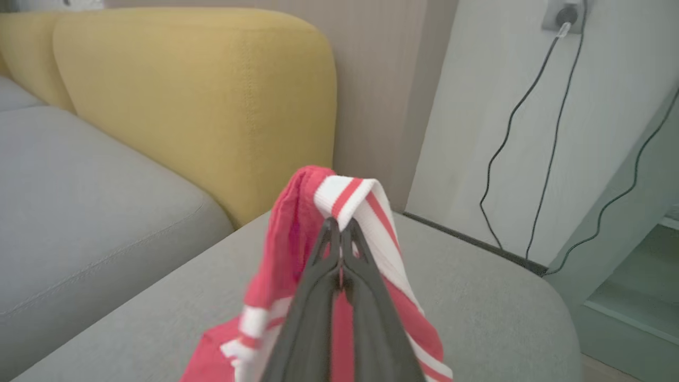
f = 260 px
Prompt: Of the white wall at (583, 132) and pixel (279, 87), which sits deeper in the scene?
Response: white wall at (583, 132)

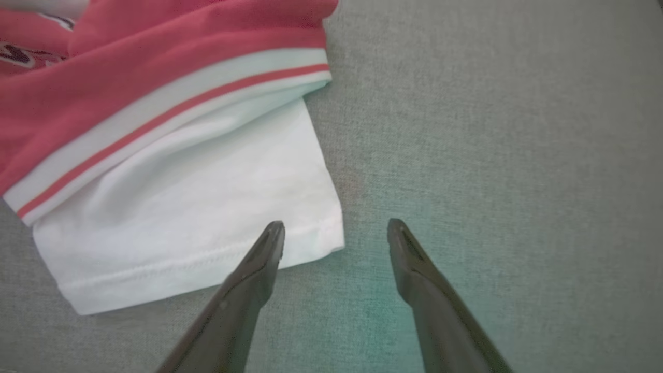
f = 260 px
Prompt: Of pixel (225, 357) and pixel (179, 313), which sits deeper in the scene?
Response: pixel (179, 313)

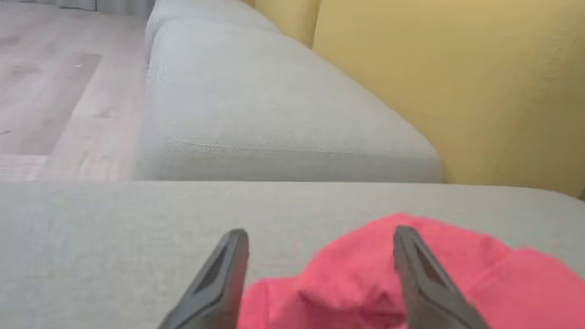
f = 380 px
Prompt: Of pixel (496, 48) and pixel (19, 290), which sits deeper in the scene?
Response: pixel (496, 48)

